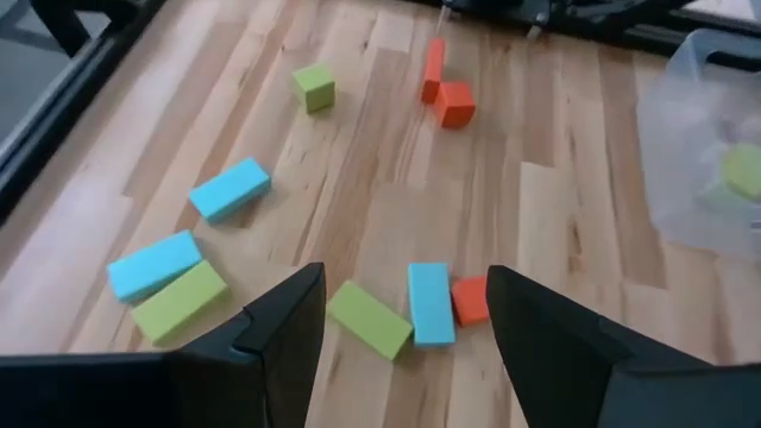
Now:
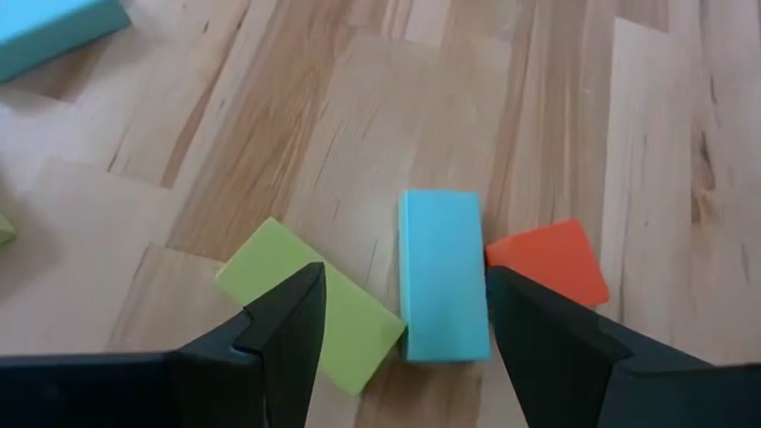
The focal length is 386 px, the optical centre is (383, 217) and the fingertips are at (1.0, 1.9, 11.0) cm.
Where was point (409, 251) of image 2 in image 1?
[413, 292]
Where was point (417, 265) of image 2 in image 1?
[417, 299]
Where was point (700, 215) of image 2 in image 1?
[573, 268]
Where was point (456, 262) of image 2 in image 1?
[435, 296]
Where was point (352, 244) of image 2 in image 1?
[386, 290]
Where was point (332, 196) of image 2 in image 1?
[375, 268]
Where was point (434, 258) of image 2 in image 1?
[425, 295]
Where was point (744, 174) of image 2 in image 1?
[600, 244]
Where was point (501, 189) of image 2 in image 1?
[460, 259]
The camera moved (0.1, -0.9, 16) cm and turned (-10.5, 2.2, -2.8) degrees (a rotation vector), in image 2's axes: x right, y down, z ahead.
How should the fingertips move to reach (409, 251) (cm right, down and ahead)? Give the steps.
In image 1: (413, 292)
Lens distortion: small
Without the rotation = (413, 292) rotated by (10.5, -2.2, 2.8) degrees = (396, 221)
Shift in y = 221 - 251 = -30 px
Pixels from centre = 221 - 217 = 4 px
Depth = (focal length × move down - pixels from centre × move ahead) / shift = (386 × (-0.9) - 4 × 16) / (-30) = (-347.4 - 64) / (-30) = -411.4 / (-30) = 13.7 cm
Right of the camera = (x - centre x) × depth / focal length = (409 - 383) × 13.7 / 386 = 0.9 cm
Down from the camera = (y - centre y) × depth / focal length = (251 - 217) × 13.7 / 386 = 1.2 cm
Offset = (right, down, depth) - fingertips = (0.9, 1.2, 13.7) - (1.0, 1.9, 11.0) = (-0.1, -0.7, 2.7) cm
Between the fingers? no
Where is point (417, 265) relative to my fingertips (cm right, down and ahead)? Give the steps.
In image 1: (417, 299)
Lens distortion: small
Without the rotation = (417, 299) rotated by (10.5, -2.2, 2.8) degrees = (399, 228)
Shift in y = 228 - 265 = -37 px
Pixels from centre = 228 - 217 = 11 px
Depth = (focal length × move down - pixels from centre × move ahead) / shift = (386 × (-0.9) - 11 × 16) / (-37) = (-347.4 - 176) / (-37) = -523.4 / (-37) = 14.1 cm
Right of the camera = (x - centre x) × depth / focal length = (417 - 383) × 14.1 / 386 = 1.2 cm
Down from the camera = (y - centre y) × depth / focal length = (265 - 217) × 14.1 / 386 = 1.8 cm
Offset = (right, down, depth) - fingertips = (1.2, 1.8, 14.1) - (1.0, 1.9, 11.0) = (0.2, -0.1, 3.1) cm
Between the fingers? no
